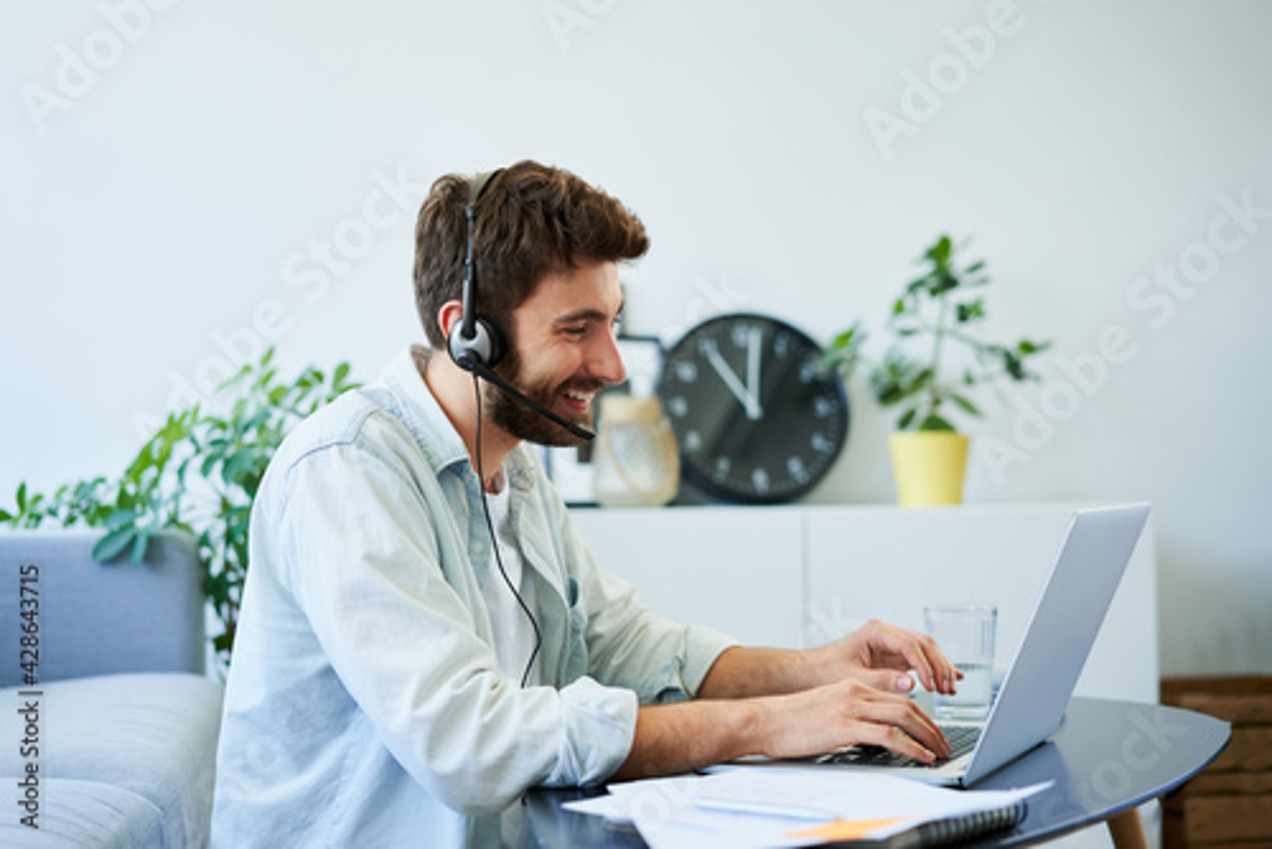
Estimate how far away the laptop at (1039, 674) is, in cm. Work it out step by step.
Endpoints: (806, 528), (1144, 528)
Actual span ≈ 27.9 cm
Span in the image = 1144 - 806 = 338 px
Focal length ≈ 1250 px
Distance = focal length × actual span / span in the image = 1250 × 27.9 / 338 = 103.2 cm
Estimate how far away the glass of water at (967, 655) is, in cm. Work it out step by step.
Endpoints: (960, 604), (960, 723)
Actual span ≈ 12.4 cm
Span in the image = 723 - 604 = 119 px
Distance = focal length × actual span / span in the image = 1250 × 12.4 / 119 = 130.3 cm
